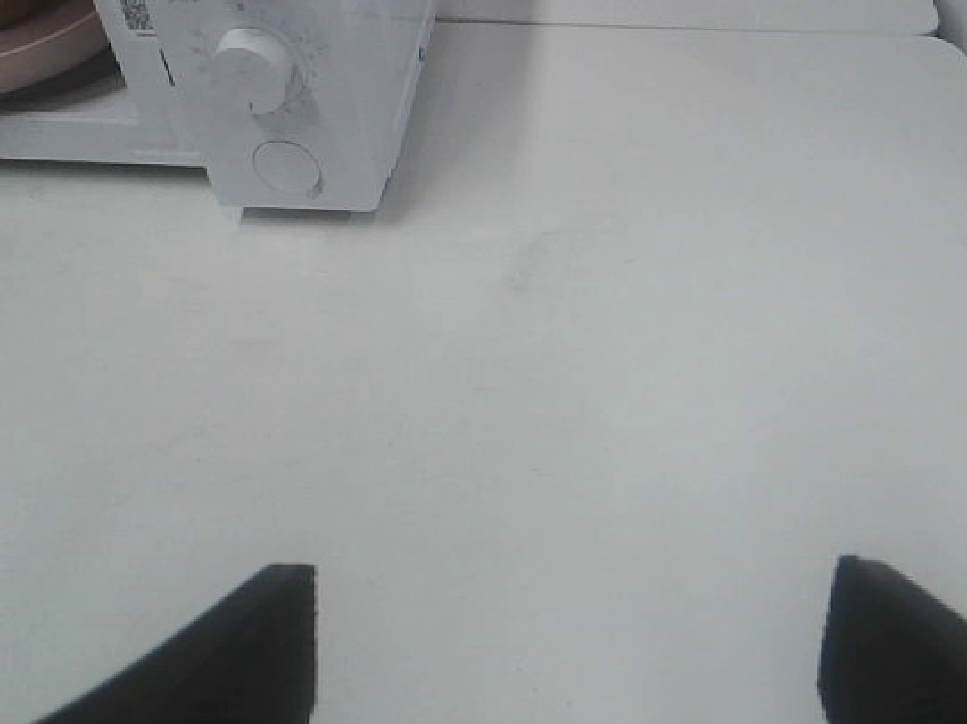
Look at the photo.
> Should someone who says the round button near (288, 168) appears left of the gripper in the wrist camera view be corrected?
no
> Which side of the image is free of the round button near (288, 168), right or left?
right
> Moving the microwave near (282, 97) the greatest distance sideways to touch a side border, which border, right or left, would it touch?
right
